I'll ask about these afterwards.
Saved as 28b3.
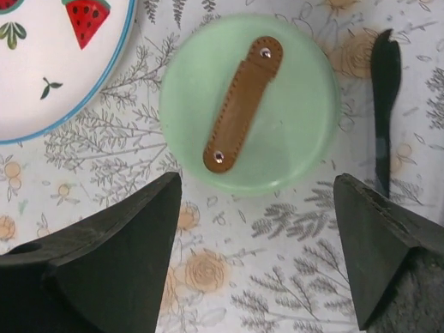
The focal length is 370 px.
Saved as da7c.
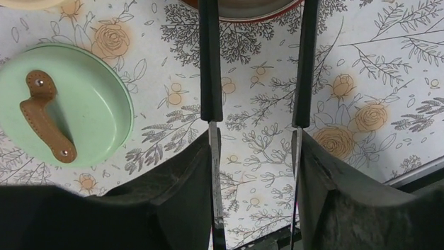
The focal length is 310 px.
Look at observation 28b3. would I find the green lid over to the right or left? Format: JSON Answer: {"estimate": "right"}
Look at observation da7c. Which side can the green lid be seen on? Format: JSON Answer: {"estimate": "left"}
